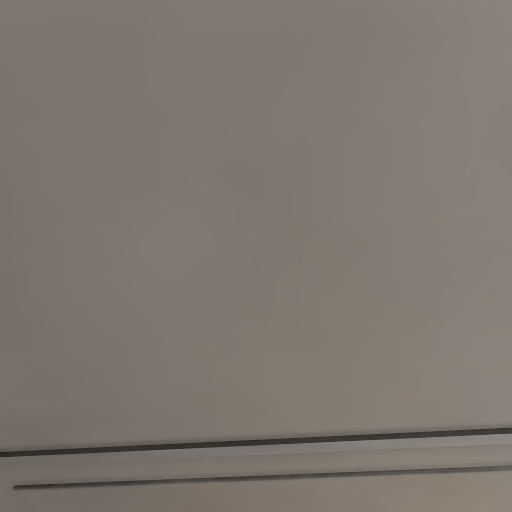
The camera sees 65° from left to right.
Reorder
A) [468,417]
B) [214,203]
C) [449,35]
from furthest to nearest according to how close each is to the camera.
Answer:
[468,417] > [214,203] > [449,35]

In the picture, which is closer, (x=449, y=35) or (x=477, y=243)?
(x=449, y=35)

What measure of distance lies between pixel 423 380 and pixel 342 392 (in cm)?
4.7

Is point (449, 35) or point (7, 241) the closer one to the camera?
point (449, 35)

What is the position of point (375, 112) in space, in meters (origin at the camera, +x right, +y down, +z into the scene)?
(0.041, -0.050, 0.138)

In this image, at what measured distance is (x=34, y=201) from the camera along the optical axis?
0.532 ft

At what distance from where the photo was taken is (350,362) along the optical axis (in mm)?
223

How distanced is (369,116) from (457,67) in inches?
1.19

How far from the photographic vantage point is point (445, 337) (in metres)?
0.21

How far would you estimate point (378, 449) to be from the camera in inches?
11.14

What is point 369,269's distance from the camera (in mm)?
182

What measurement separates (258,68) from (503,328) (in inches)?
6.94

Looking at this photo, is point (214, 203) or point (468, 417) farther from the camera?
point (468, 417)

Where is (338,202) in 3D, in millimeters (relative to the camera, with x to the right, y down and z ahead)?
(33, -22, 161)

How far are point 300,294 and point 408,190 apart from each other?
6.8cm

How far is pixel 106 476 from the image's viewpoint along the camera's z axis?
31.5cm

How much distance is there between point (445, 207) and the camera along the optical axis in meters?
0.16

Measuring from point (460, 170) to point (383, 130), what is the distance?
0.04 metres

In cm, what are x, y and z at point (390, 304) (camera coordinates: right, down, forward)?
(6.6, 2.4, 19.5)

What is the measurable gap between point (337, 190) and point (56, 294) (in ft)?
0.46

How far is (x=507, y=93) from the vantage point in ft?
0.44

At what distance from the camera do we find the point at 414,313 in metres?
0.20

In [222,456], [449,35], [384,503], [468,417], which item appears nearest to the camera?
[449,35]
